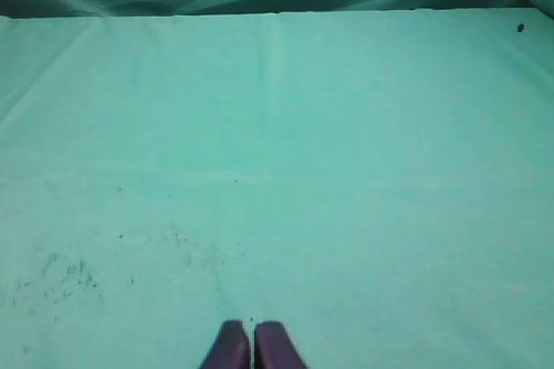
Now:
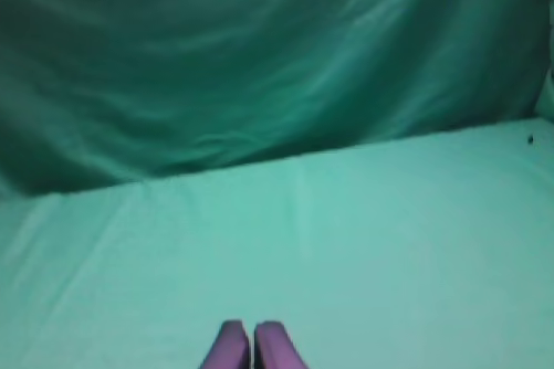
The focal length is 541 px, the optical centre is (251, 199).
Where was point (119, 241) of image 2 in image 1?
[71, 75]
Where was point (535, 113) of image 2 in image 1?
[531, 2]
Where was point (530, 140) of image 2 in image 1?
[520, 29]
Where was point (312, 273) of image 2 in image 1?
[275, 132]
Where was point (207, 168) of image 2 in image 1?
[175, 13]
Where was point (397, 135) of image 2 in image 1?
[383, 5]
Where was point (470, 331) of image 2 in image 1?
[427, 204]
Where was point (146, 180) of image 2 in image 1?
[106, 16]
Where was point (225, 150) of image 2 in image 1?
out of view
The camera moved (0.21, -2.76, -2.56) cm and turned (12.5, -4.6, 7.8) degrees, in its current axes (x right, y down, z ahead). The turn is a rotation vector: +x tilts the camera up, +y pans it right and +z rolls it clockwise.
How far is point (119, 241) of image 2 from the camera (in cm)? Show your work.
Match in image 1: (71, 75)
Lens distortion: small
Without the rotation = (71, 75) rotated by (-12.5, 4.6, -7.8) degrees = (115, 218)
Disparity in y = 218 - 241 = -23 px
Pixels from centre = 218 - 199 = 19 px
Depth = (focal length * move down - pixels from centre * move ahead) / disparity = (541 * (-2.76) - 19 * (-2.56)) / (-23) = (-1493.16 - (-48.64)) / (-23) = -1444.52 / (-23) = 62.8 cm
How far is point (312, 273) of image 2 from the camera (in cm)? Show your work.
Match in image 1: (275, 132)
Lens distortion: small
Without the rotation = (275, 132) rotated by (-12.5, 4.6, -7.8) degrees = (317, 245)
Disparity in y = 245 - 273 = -28 px
Pixels from centre = 245 - 199 = 46 px
Depth = (focal length * move down - pixels from centre * move ahead) / disparity = (541 * (-2.76) - 46 * (-2.56)) / (-28) = (-1493.16 - (-117.76)) / (-28) = -1375.4 / (-28) = 49.1 cm
